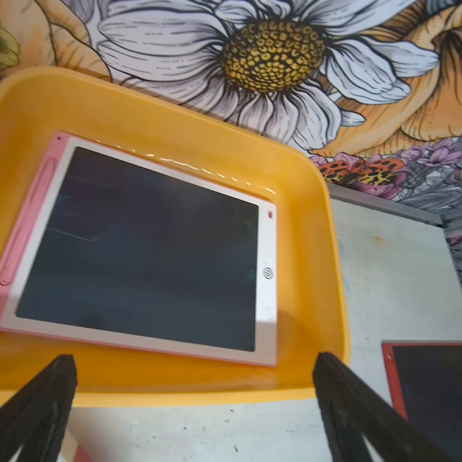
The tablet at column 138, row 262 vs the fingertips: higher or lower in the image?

Higher

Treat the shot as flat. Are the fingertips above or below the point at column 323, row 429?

Above

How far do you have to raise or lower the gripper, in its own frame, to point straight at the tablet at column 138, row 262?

2.6 in down

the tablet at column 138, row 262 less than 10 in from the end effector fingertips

Yes

